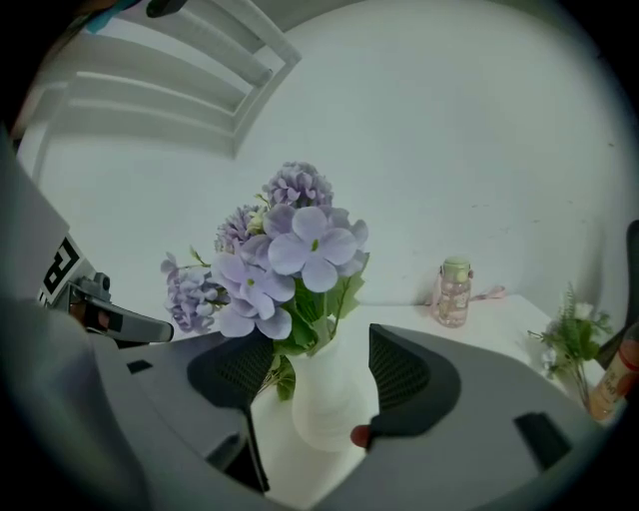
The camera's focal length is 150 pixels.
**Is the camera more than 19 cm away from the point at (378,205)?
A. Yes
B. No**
A. Yes

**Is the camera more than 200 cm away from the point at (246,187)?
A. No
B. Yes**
A. No

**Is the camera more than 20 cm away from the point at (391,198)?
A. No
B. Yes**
B. Yes

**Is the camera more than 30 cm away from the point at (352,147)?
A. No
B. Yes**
B. Yes

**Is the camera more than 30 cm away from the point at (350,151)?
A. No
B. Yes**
B. Yes

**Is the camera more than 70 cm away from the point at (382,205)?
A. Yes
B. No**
B. No

